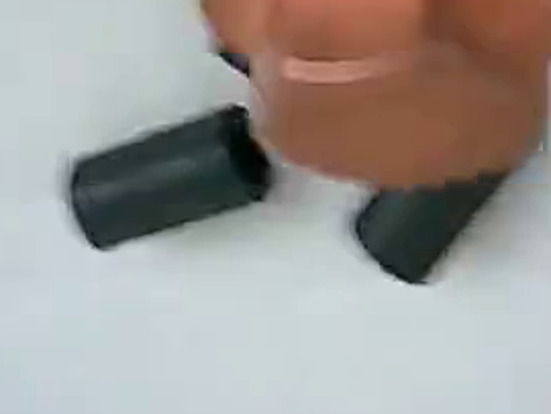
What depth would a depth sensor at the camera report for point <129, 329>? 27.0 cm.
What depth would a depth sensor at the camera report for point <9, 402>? 25.9 cm.
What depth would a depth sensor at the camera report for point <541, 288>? 30.8 cm.
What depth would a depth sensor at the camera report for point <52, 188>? 26.8 cm.
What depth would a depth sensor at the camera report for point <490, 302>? 30.3 cm.
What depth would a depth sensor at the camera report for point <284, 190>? 28.7 cm.
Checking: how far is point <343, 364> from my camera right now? 28.8 cm.
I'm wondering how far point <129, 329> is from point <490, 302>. 11.3 cm.
